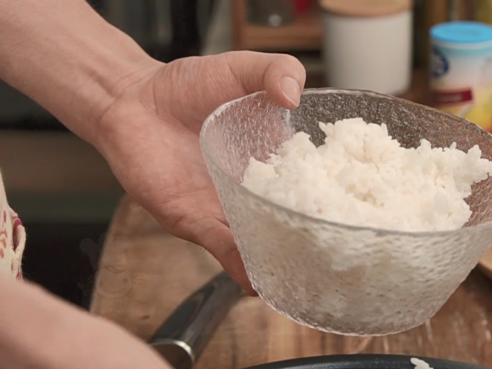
Find the distance between the black frying pan at <364, 368> and the camera. (Unit: cm)
69.5
What's the length of the vector from the black frying pan at <364, 368> to the jar with yellow label at <465, 71>? (Unit: cm)
44.0
Is point <152, 23> farther from the camera than the jar with yellow label, or is it the other way around?
point <152, 23>
